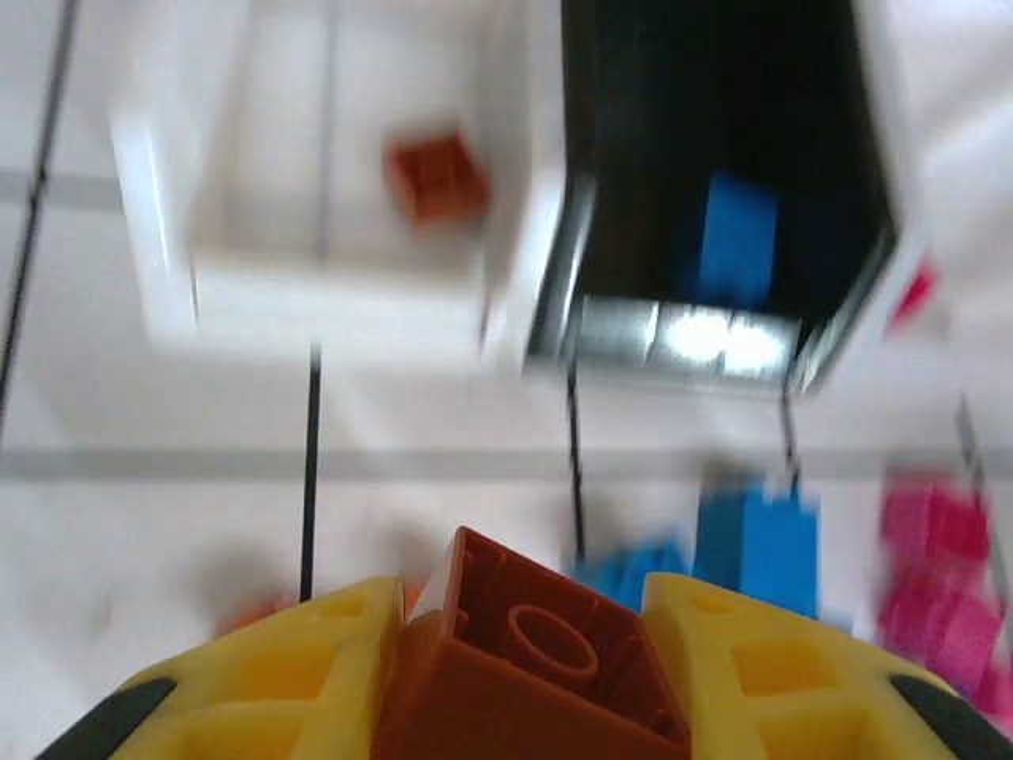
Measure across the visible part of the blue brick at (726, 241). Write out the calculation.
Actual size ≈ 3.8 cm
Opposite edges: (677, 236), (774, 246)
Size in pixels = √((774 − 677)² + (246 − 236)²) = 98 px
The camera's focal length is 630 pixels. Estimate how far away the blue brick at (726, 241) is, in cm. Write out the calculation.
Depth = focal length × actual size / size in pixels = 630 × 3.8 / 98 = 24.4 cm
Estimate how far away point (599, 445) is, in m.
0.250
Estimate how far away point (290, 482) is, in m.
0.219
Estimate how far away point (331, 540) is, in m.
0.217
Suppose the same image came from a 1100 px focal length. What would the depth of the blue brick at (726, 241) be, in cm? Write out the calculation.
Depth = focal length × actual size / size in pixels = 1100 × 3.8 / 98 = 42.7 cm
